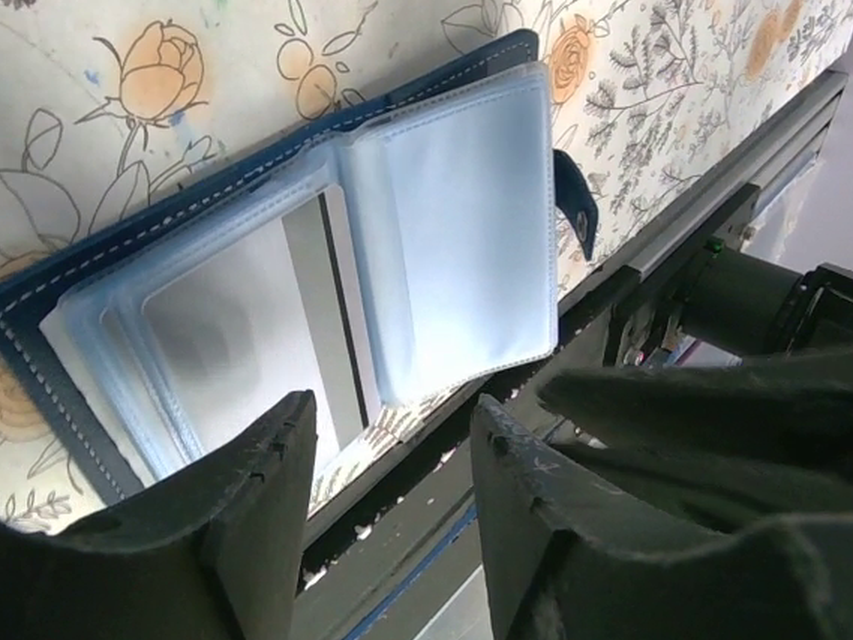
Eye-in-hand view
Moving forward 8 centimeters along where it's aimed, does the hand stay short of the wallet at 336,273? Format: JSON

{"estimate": false}

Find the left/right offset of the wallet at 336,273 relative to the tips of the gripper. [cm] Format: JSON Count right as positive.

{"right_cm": -1.3}

